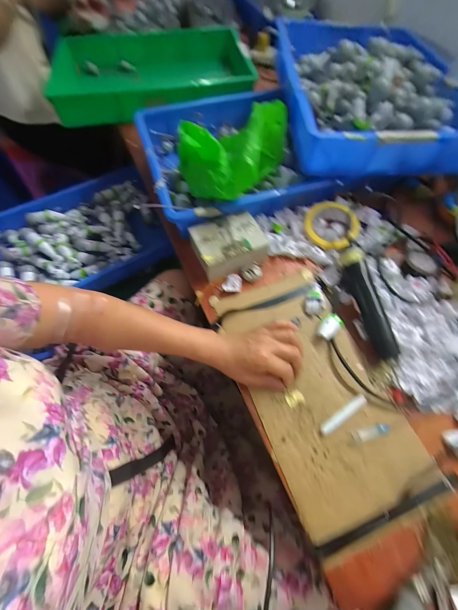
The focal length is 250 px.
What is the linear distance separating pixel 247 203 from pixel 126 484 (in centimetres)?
48.0

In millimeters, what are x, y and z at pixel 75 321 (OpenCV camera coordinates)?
(-200, 21, 322)

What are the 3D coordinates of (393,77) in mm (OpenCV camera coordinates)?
(325, -449, 491)

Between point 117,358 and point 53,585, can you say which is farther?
point 117,358

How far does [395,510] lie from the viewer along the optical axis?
0.304m

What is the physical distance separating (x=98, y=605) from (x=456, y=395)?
545 millimetres

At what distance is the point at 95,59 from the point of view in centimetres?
83.1

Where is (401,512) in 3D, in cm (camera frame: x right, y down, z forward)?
(21.1, 25.5, 30.3)

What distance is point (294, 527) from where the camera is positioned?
0.356m

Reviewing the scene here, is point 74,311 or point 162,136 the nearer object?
point 74,311

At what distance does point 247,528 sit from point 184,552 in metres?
0.092

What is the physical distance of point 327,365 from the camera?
0.388 meters

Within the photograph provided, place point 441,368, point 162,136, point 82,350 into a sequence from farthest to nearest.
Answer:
point 162,136 > point 82,350 > point 441,368

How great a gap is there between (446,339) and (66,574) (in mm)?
526

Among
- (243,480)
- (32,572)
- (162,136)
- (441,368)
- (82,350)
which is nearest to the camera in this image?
(32,572)

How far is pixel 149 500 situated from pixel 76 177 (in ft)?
3.813

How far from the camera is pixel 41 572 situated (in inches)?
5.99

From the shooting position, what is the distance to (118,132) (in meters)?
0.691

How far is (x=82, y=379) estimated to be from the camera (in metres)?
0.392

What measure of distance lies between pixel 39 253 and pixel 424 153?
920 mm

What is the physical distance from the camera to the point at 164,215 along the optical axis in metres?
0.449

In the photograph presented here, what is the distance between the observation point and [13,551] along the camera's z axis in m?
0.146
